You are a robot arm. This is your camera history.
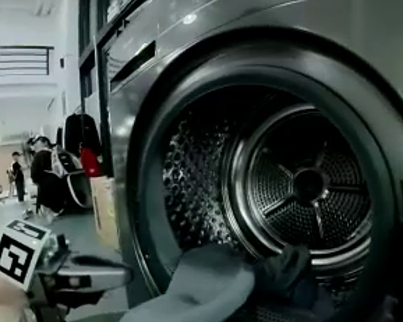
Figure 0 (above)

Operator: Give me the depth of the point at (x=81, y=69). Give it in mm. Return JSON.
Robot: {"estimate_mm": 3672}
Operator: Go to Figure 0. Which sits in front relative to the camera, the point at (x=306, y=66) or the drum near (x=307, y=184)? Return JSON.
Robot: {"estimate": "point at (x=306, y=66)"}
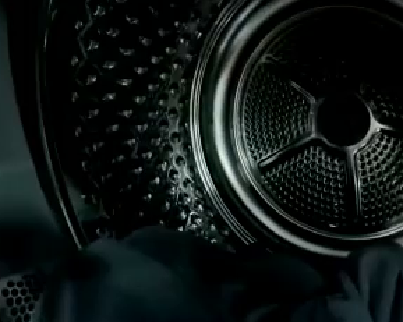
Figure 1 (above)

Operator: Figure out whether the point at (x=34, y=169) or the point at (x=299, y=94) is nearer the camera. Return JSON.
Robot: {"estimate": "point at (x=34, y=169)"}
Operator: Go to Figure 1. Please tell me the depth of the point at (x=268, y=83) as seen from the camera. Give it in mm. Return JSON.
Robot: {"estimate_mm": 437}
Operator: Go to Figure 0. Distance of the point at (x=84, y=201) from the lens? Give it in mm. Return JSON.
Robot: {"estimate_mm": 2186}
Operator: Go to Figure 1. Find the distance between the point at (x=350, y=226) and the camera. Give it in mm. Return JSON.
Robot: {"estimate_mm": 353}
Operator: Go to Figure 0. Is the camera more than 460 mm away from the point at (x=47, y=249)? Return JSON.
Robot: {"estimate": false}
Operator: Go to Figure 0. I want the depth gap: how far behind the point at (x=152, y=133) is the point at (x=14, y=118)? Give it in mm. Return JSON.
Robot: {"estimate_mm": 3779}
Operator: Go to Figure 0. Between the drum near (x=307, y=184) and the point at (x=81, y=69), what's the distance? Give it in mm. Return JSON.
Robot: {"estimate_mm": 4342}
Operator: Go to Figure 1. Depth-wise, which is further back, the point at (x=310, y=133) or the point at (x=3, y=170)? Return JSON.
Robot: {"estimate": "point at (x=310, y=133)"}
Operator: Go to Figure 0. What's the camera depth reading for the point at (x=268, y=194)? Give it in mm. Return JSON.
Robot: {"estimate_mm": 735}
